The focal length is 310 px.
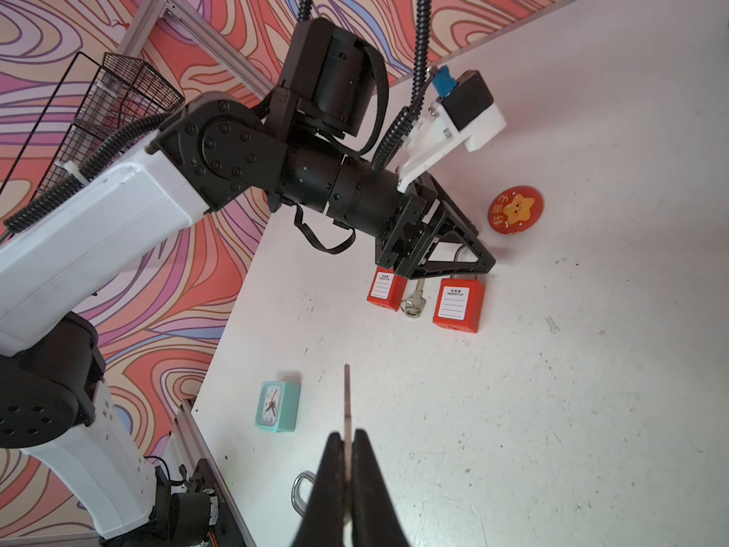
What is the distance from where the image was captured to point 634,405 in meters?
0.216

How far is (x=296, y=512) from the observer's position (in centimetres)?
36.7

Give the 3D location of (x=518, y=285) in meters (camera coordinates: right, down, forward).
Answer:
(0.141, 0.010, 0.293)

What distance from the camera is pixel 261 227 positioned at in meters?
0.798

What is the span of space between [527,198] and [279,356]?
41.0 centimetres

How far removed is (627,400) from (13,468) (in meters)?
0.927

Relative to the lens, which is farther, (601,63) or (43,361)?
(601,63)

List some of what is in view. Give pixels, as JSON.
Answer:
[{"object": "key", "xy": [347, 393]}]

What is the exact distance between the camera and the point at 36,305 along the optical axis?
20.2cm

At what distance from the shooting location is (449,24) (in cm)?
47.8

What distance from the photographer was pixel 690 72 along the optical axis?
10.49 inches

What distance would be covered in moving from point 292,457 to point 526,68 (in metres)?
0.545

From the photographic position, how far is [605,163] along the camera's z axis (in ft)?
0.928

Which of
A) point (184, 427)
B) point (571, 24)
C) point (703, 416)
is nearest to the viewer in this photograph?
point (703, 416)

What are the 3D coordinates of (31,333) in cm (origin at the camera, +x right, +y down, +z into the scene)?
(-24.6, 4.1, 20.7)

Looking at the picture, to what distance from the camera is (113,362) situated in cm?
61.5

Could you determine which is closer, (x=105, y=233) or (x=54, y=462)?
(x=105, y=233)

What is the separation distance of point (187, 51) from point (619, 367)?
873mm
